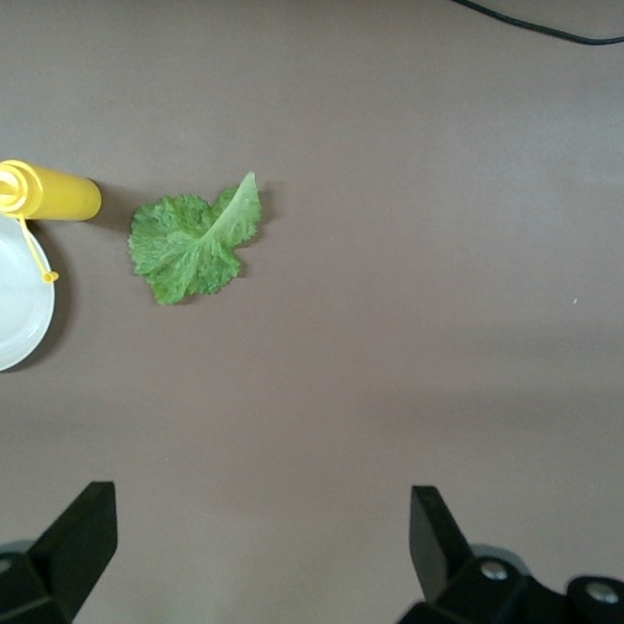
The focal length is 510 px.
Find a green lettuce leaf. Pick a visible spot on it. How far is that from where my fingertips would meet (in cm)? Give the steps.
Where the fingertips would meet: at (268, 497), depth ≈ 16.4 cm
Green lettuce leaf: at (183, 241), depth ≈ 53.8 cm
Ahead = object depth - fingertip depth = 53.8 - 16.4 = 37.4 cm
Right of the fingertips ≈ -11.5 cm
Down from the fingertips ≈ -13.8 cm
Distance = √(ahead² + right² + down²) = √(37.4² + (-11.5)² + (-13.8)²) = 41.5 cm
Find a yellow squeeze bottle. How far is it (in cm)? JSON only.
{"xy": [25, 191], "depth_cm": 40.6}
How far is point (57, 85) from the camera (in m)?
0.531
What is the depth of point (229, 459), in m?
0.603
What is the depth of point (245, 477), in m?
0.607
